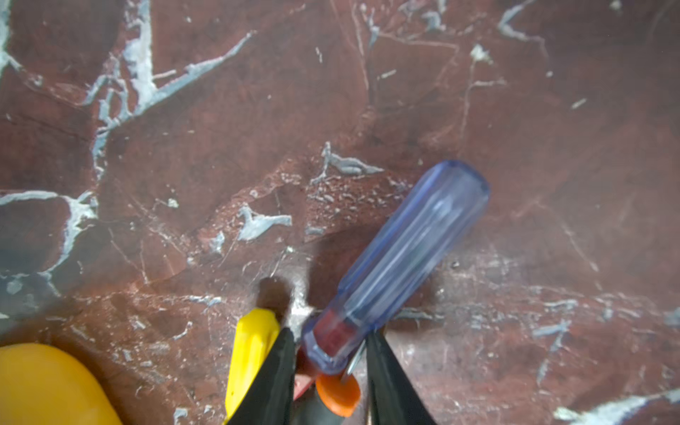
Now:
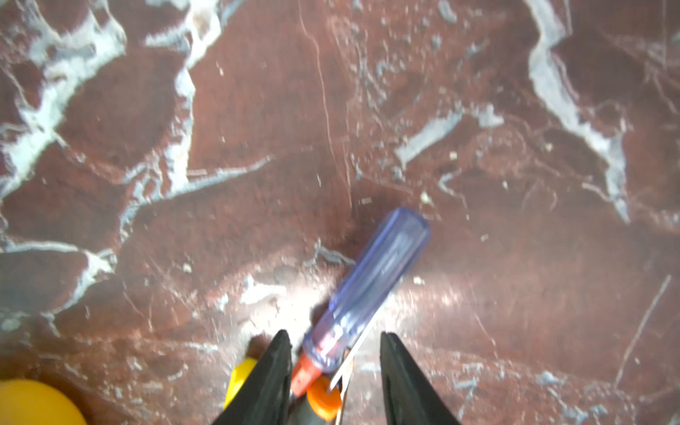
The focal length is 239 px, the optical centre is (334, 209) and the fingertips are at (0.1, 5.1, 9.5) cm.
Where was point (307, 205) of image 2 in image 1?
[306, 95]
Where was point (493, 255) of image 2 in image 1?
[594, 131]
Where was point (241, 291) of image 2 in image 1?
[238, 225]
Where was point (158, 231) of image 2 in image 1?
[134, 161]
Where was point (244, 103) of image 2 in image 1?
out of view
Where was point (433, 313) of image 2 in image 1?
[499, 231]
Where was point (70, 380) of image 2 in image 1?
[79, 343]
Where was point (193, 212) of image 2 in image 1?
[169, 128]
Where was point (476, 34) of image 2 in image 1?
out of view
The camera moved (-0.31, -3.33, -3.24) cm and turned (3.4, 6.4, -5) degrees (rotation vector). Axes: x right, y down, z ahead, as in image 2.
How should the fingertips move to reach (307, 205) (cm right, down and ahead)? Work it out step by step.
Same point in image 1: (306, 95)
Lens distortion: small
Corrected for the turn = (306, 95) rotated by (-3.4, -6.4, 5) degrees = (289, 107)
Parallax in y = 107 - 205 = -98 px
Pixels from centre = 107 - 209 = -102 px
Depth = (focal length × move down - pixels from centre × move ahead) / parallax = (239 × (-3.33) - (-102) × (-3.24)) / (-98) = (-795.87 - 330.48) / (-98) = -1126.35 / (-98) = 11.5 cm
Right of the camera = (x - centre x) × depth / focal length = (307 - 334) × 11.5 / 239 = -1.3 cm
Down from the camera = (y - centre y) × depth / focal length = (205 - 209) × 11.5 / 239 = -0.2 cm
From the fingertips = (right, down, depth) - fingertips = (-1.3, -0.2, 11.5) - (0.1, 5.1, 9.5) = (-1.4, -5.3, 2.0) cm
Is that point where the fingertips would close? no
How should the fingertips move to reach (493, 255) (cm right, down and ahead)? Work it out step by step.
Same point in image 1: (594, 131)
Lens distortion: small
Corrected for the turn = (594, 131) rotated by (-3.4, -6.4, 5) degrees = (543, 173)
Parallax in y = 173 - 255 = -82 px
Pixels from centre = 173 - 209 = -36 px
Depth = (focal length × move down - pixels from centre × move ahead) / parallax = (239 × (-3.33) - (-36) × (-3.24)) / (-82) = (-795.87 - 116.64) / (-82) = -912.51 / (-82) = 11.1 cm
Right of the camera = (x - centre x) × depth / focal length = (493 - 334) × 11.1 / 239 = 7.4 cm
Down from the camera = (y - centre y) × depth / focal length = (255 - 209) × 11.1 / 239 = 2.1 cm
From the fingertips = (right, down, depth) - fingertips = (7.4, 2.1, 11.1) - (0.1, 5.1, 9.5) = (7.3, -3.0, 1.6) cm
Is that point where the fingertips would close? no
